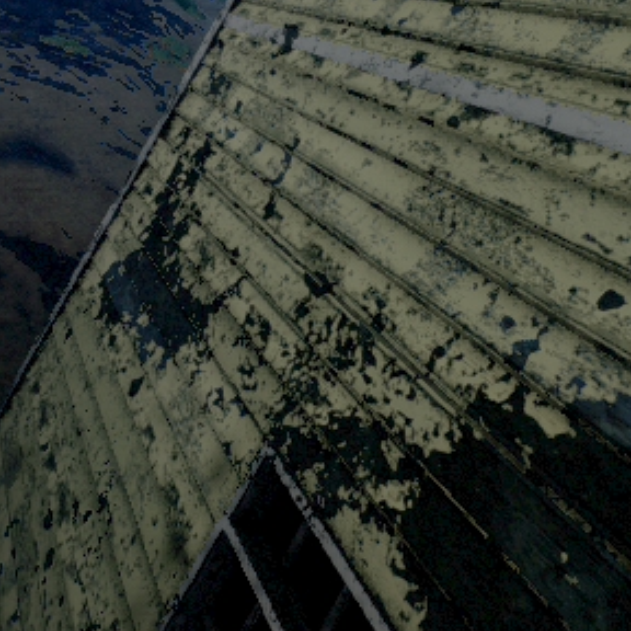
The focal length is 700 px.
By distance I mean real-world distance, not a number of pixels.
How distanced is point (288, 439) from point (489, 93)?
161cm

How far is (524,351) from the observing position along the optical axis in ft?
7.05

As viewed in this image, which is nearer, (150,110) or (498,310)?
(498,310)

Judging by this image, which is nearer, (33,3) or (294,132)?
(294,132)

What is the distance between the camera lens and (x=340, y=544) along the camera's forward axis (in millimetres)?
2549

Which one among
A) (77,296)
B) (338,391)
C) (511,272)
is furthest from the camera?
(77,296)

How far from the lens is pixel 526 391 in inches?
83.4

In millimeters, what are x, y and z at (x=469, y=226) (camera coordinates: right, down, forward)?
(577, -333, 2509)

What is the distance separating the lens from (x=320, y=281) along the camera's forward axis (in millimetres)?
3170

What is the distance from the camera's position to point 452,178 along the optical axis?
2652 mm

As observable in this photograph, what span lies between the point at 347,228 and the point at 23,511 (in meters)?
3.15

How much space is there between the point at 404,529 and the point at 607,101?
1.55 metres

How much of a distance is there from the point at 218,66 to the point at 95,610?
136 inches

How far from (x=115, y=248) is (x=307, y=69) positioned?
7.20 feet

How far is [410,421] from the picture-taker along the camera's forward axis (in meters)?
2.45

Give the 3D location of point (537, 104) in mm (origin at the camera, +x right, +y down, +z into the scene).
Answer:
(814, -774, 2393)

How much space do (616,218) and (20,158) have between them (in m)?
13.3

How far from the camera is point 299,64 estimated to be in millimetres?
4039

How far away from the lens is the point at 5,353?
10157mm

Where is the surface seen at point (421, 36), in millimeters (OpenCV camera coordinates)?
(504, -1320, 3121)

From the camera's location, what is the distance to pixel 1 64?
16818 millimetres

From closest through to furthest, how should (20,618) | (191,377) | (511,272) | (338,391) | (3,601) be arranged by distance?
(511,272), (338,391), (191,377), (20,618), (3,601)

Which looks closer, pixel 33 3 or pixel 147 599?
pixel 147 599
